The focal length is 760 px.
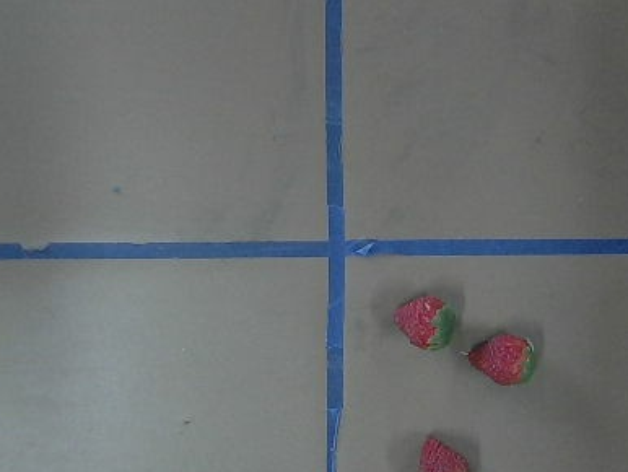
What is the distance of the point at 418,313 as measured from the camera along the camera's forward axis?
44.3 cm

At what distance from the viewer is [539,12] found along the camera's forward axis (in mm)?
453

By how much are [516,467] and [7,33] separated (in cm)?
41.0

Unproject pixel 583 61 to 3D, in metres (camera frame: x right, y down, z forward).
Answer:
(0.163, -0.106, 0.455)

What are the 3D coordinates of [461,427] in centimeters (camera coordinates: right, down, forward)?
(9.4, 12.2, 47.4)

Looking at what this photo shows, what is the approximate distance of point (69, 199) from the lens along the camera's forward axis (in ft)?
1.511

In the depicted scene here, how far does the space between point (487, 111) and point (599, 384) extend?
187mm

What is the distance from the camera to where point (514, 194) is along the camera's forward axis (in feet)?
1.516

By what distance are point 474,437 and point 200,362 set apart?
0.179 meters

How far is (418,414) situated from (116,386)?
190 millimetres

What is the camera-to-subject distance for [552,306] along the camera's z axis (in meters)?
0.468

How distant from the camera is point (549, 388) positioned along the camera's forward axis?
1.549 ft

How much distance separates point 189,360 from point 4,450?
0.420ft

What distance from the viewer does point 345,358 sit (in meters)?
0.470

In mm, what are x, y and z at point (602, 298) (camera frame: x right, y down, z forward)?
(181, 39, 467)

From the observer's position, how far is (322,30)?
454 millimetres

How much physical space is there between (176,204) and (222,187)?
0.029m

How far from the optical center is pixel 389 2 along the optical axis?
0.452 m
